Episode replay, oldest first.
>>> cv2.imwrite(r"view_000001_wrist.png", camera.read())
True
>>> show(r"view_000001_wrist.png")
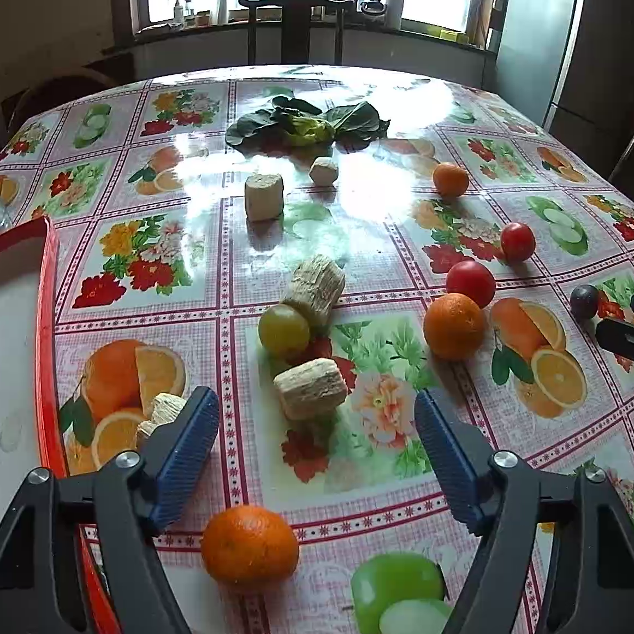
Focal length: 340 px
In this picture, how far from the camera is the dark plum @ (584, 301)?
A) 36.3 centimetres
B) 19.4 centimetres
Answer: B
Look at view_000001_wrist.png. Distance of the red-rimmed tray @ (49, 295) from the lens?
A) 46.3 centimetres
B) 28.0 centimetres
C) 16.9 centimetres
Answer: C
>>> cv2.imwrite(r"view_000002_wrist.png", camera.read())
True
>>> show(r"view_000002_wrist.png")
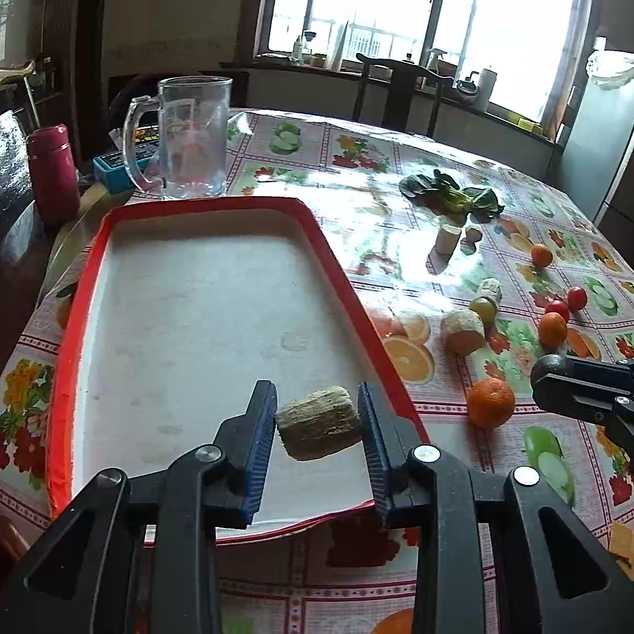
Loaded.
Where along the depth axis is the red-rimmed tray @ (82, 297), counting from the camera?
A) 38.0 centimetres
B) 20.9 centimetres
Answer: B
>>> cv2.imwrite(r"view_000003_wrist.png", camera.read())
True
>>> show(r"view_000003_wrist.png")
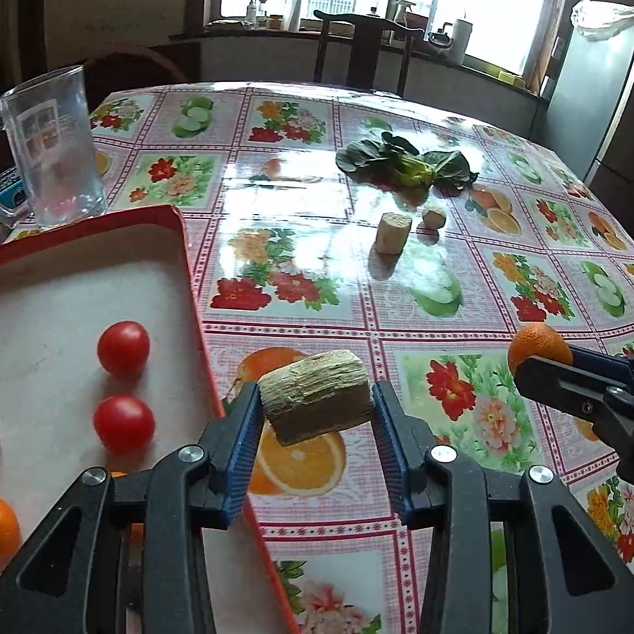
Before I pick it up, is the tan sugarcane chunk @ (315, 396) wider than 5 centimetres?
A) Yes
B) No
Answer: B
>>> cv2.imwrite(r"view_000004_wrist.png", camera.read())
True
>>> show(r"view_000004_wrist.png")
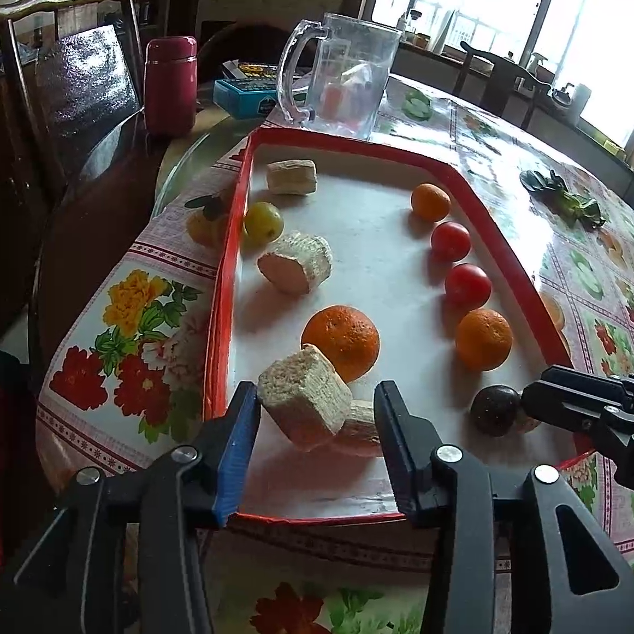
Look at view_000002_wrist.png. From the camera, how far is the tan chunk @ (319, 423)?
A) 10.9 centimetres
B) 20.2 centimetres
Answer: A
